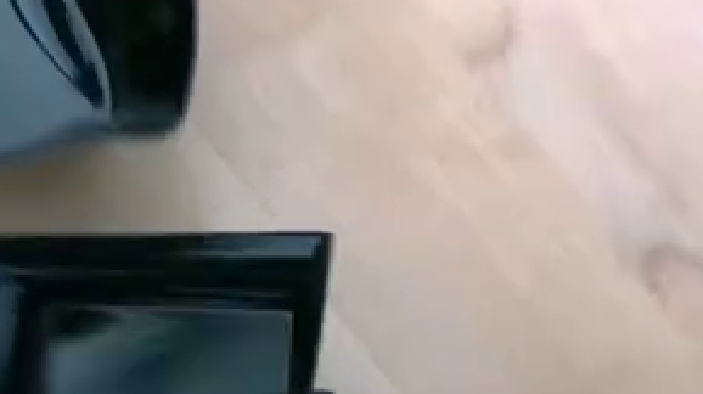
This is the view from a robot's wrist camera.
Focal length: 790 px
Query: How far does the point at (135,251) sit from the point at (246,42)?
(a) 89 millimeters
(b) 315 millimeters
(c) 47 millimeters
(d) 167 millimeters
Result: c
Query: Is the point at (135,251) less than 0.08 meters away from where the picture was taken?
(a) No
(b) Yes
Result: a
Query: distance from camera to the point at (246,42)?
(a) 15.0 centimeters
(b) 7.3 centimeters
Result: a
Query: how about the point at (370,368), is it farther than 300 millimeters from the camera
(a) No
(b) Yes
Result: a
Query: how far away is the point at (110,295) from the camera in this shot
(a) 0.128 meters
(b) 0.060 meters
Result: a
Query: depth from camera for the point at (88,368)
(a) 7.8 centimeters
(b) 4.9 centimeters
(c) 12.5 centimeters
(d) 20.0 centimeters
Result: c
